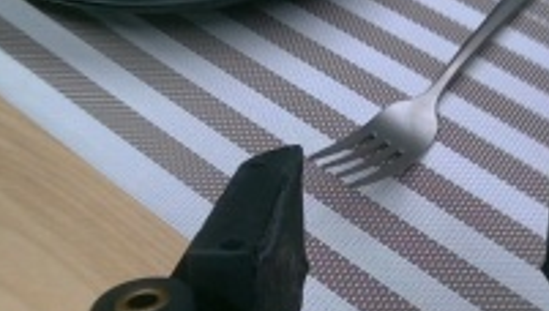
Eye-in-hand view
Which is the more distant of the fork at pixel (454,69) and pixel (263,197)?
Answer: the fork at pixel (454,69)
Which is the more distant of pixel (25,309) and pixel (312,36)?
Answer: pixel (312,36)
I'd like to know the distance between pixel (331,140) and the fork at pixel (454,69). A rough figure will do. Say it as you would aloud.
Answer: fifty-six millimetres
